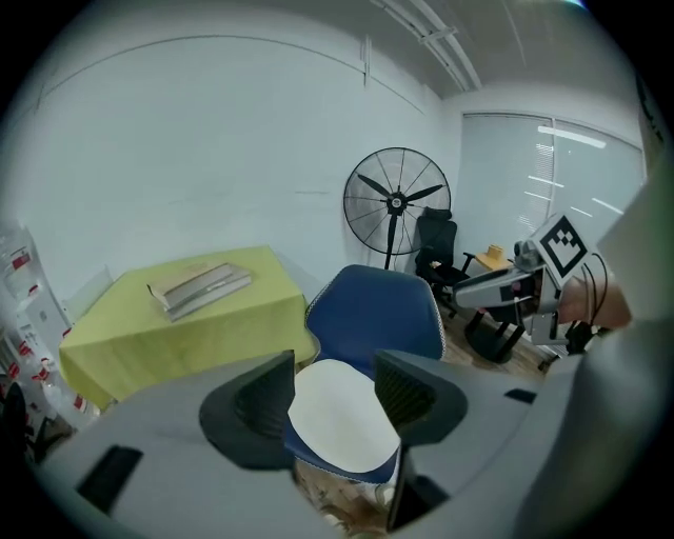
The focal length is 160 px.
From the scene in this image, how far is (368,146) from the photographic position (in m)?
1.131

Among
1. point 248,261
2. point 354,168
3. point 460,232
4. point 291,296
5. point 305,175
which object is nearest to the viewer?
point 291,296

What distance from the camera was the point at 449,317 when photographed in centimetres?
156.3

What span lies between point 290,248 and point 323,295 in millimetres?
705

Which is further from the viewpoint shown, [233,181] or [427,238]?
[427,238]

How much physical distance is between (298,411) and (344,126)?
5.481 feet

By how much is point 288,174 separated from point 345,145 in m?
0.522

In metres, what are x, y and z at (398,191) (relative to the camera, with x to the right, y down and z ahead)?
(0.464, -0.606, 1.089)

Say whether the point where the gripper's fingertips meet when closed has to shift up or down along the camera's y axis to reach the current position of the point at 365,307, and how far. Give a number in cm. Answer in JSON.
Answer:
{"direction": "down", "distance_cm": 7.3}

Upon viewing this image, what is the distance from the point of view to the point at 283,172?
2.987 ft

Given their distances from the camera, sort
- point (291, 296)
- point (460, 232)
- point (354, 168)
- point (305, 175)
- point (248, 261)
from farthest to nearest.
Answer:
1. point (460, 232)
2. point (354, 168)
3. point (305, 175)
4. point (248, 261)
5. point (291, 296)

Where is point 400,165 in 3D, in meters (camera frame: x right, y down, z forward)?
(0.464, -0.772, 0.997)

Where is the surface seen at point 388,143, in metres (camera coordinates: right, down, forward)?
(0.472, -1.186, 1.211)

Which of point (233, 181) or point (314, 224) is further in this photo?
point (314, 224)

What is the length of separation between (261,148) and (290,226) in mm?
548

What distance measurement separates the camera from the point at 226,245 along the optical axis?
89.6 cm

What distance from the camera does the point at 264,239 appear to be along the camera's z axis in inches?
40.10

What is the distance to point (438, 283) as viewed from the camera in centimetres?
147.3

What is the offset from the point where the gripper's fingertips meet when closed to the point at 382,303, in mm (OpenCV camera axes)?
(142, 56, 399)

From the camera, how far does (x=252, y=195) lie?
869mm

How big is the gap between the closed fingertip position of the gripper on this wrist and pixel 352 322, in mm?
456

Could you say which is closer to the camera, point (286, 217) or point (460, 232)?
point (286, 217)

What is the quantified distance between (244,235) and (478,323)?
2.196 metres

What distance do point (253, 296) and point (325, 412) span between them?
44.7 centimetres

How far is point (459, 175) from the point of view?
1.575 m

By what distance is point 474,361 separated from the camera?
101.7 centimetres

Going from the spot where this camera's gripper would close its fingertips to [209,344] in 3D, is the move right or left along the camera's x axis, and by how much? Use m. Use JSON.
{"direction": "left", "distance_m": 0.386}
